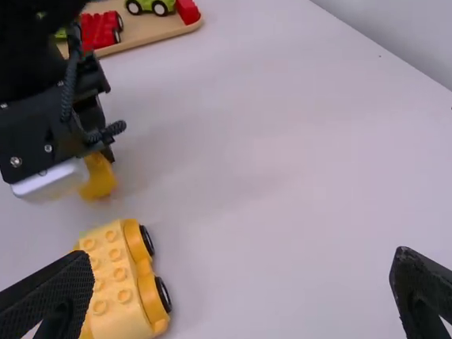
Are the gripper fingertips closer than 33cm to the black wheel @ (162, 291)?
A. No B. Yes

B.

